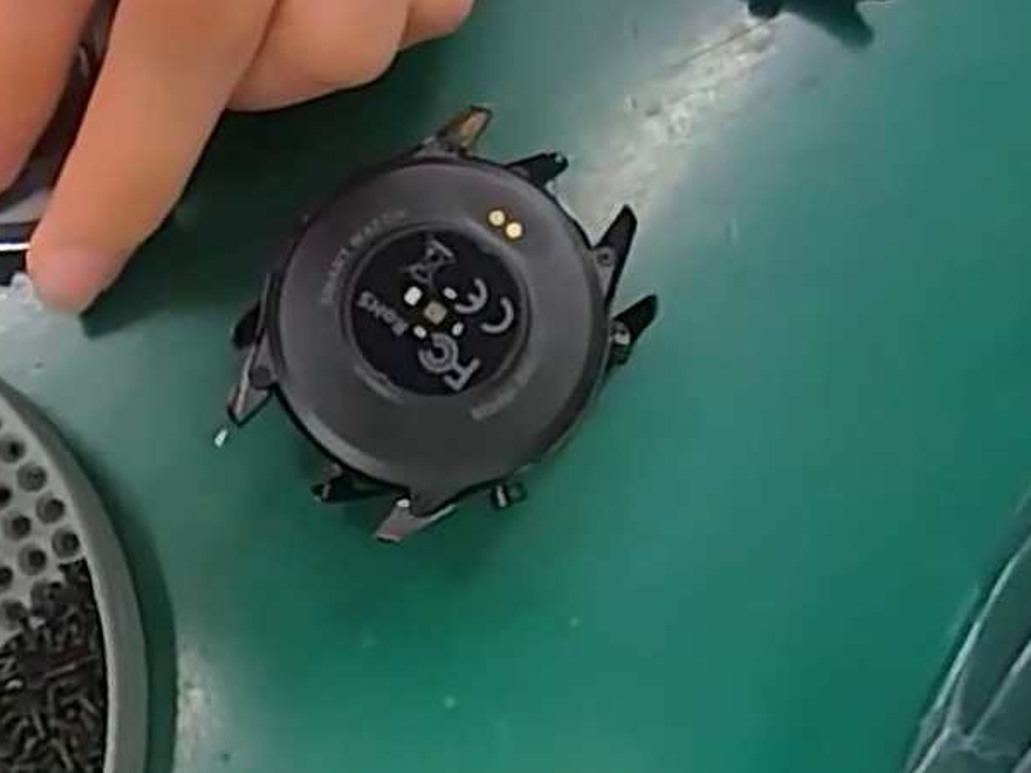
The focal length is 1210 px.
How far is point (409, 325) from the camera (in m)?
0.156
